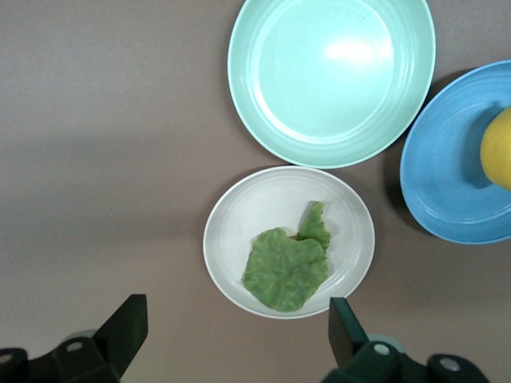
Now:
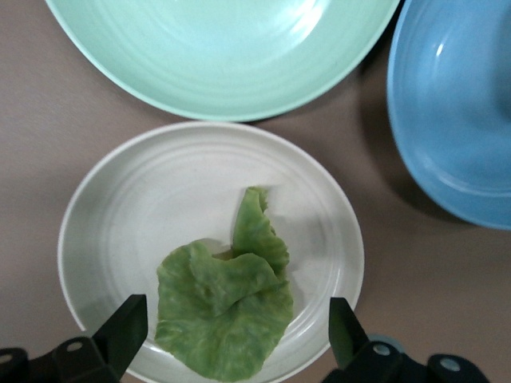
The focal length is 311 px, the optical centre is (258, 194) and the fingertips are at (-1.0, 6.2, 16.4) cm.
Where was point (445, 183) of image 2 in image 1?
[425, 212]
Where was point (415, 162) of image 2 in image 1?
[410, 198]
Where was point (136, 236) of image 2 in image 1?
[242, 221]
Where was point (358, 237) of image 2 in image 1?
[372, 237]
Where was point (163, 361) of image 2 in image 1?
[245, 295]
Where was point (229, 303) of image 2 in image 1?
[293, 265]
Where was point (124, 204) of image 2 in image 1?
[240, 202]
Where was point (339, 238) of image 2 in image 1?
[361, 236]
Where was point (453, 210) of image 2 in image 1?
[427, 227]
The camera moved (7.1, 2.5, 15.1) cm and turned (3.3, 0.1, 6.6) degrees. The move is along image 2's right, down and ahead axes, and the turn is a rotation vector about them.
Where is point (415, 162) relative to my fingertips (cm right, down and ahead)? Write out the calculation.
In image 1: (410, 198)
Lens distortion: small
With the camera's turn undone = (410, 198) rotated by (-3.3, -0.1, -6.6) degrees = (410, 198)
Disparity in y = 198 - 162 = 36 px
Pixels from centre = 198 - 194 = 4 px
Depth = (focal length * move down - pixels from centre * move ahead) / disparity = (311 * 2.5 - 4 * 15.1) / 36 = (777.5 - 60.4) / 36 = 717.1 / 36 = 19.9 cm
Right of the camera ~ 10.2 cm
Down from the camera ~ -2.1 cm
Offset = (right, down, depth) - fingertips = (10.2, -2.1, 19.9) - (-1.0, 6.2, 16.4) = (11.2, -8.3, 3.5) cm
Would the fingertips close on that exact spot? no
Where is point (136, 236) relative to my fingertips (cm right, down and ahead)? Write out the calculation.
In image 1: (242, 221)
Lens distortion: small
With the camera's turn undone = (242, 221) rotated by (-3.3, -0.1, -6.6) degrees = (246, 241)
Disparity in x = 246 - 136 = 110 px
Pixels from centre = 246 - 258 = -12 px
Depth = (focal length * move right - pixels from centre * move ahead) / disparity = (311 * 7.1 - (-12) * 15.1) / 110 = (2208.1 - (-181.2)) / 110 = 2389.3 / 110 = 21.7 cm
Right of the camera = (x - centre x) * depth / focal length = (136 - 258) * 21.7 / 311 = -8.5 cm
Down from the camera = (y - centre y) * depth / focal length = (236 - 194) * 21.7 / 311 = 2.9 cm
Offset = (right, down, depth) - fingertips = (-8.5, 2.9, 21.7) - (-1.0, 6.2, 16.4) = (-7.5, -3.3, 5.3) cm
Would the fingertips close on that exact spot? no
